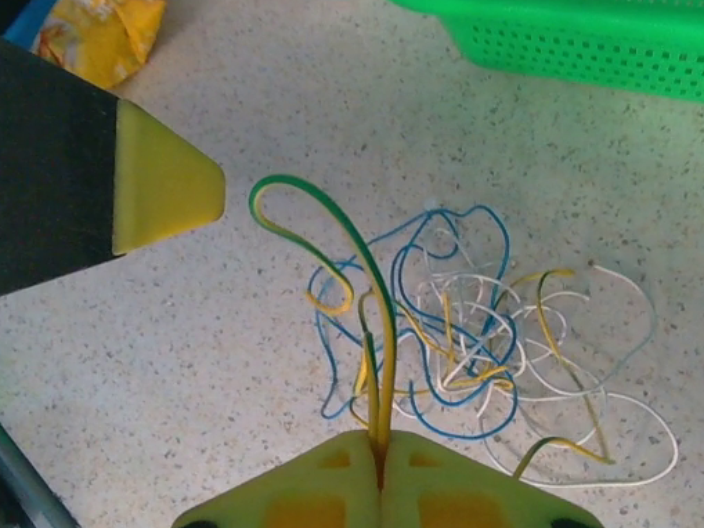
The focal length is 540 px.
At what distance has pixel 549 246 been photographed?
288 millimetres

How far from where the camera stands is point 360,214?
33.7 cm

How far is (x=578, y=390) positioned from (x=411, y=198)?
0.471 feet

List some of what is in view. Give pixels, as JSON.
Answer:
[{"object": "doubled yellow-green cable", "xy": [345, 234]}]

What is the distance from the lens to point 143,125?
122 millimetres

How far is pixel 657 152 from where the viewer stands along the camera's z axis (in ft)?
0.926

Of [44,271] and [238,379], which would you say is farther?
[238,379]

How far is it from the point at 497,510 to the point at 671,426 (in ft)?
0.717

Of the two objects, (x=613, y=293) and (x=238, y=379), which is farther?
(x=238, y=379)

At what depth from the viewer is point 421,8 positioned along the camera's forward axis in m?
0.256

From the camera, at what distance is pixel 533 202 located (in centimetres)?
29.9

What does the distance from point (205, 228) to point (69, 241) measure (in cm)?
26.9

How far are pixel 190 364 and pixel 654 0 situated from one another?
358mm

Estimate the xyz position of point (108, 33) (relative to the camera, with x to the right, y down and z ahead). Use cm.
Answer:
(-19.2, -18.2, 43.2)

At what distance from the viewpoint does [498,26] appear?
0.894 ft

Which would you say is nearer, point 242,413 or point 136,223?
point 136,223

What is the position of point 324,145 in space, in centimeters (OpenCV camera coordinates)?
(-1.8, -8.0, 36.5)

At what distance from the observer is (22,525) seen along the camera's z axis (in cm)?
35.2
